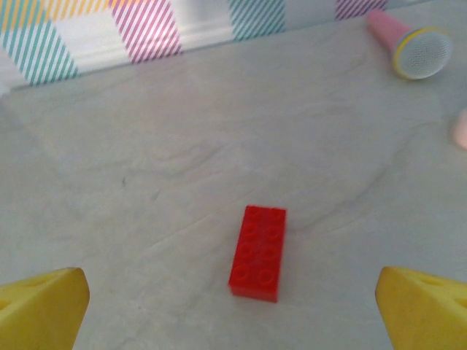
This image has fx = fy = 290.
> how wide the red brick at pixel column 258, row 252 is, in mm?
31 mm.
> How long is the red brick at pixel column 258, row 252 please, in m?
0.064 m.
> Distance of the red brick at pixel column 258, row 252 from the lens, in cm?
19.2 cm.
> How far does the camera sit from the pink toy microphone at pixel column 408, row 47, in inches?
11.9 in.
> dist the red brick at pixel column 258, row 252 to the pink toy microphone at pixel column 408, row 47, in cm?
27.8 cm.
